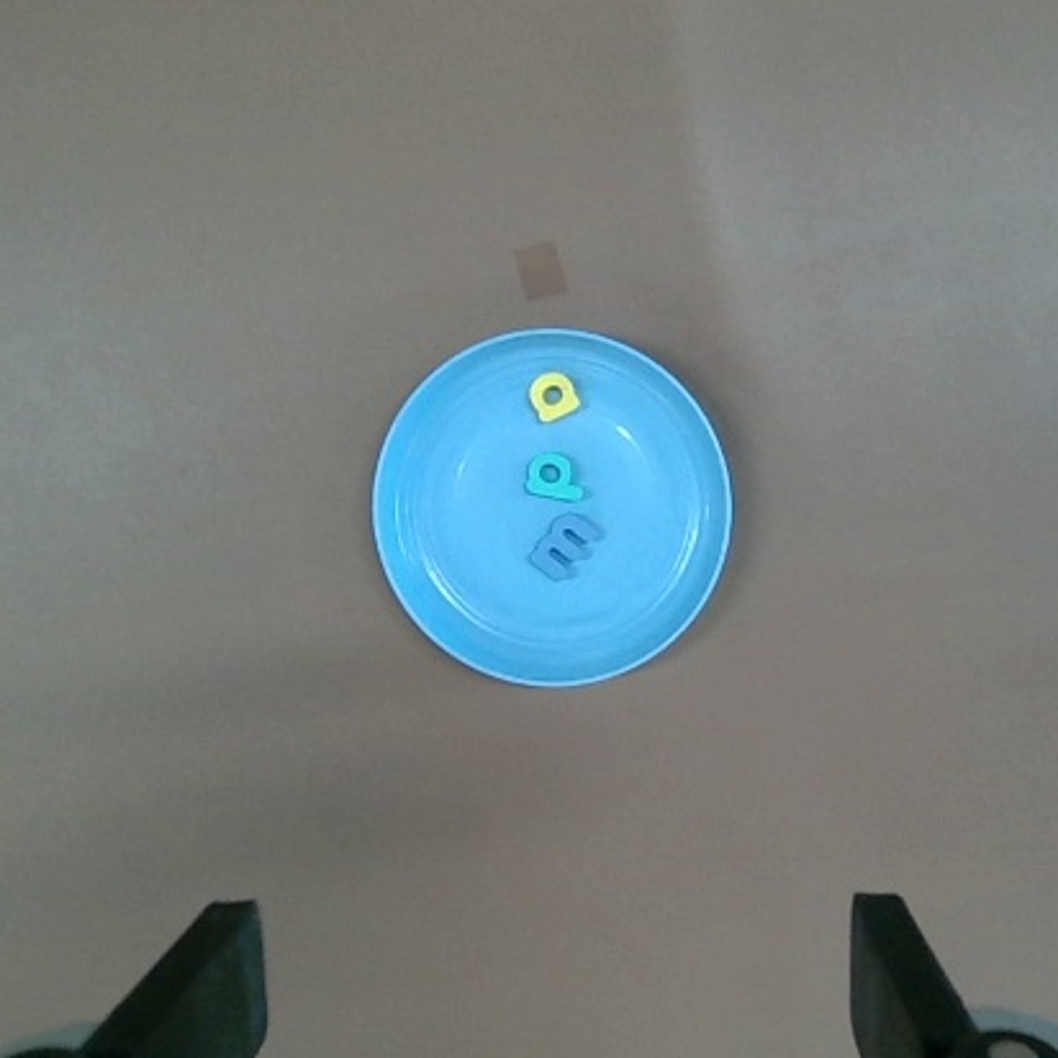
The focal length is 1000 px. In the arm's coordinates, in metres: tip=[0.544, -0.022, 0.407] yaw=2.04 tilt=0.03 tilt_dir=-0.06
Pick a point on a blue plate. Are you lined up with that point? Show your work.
Blue plate: at (645, 581)
Going straight down, the gripper lands at: (619, 566)
Error right in the picture: about 0.015 m
Error up in the picture: about -0.010 m
Picture right, in the arm's axes = (cos(yaw), sin(yaw)) = (cos(2.04), sin(2.04)) = (-0.452, 0.892)
Picture up, in the arm's axes = (-sin(yaw), cos(yaw)) = (-0.892, -0.452)
Move = error right * picture right + error up * picture up = 0.015 * (-0.452, 0.892) + (-0.010) * (-0.892, -0.452) = (0.002, 0.018) m
Goal = tip + move = (0.544, -0.022) + (0.002, 0.018) = (0.546, -0.004) m
Distance to move = sqrt(0.002^2 + 0.018^2) = 0.018 m
Lined up (within 0.02 m)? 0.018 < 0.02, so yes
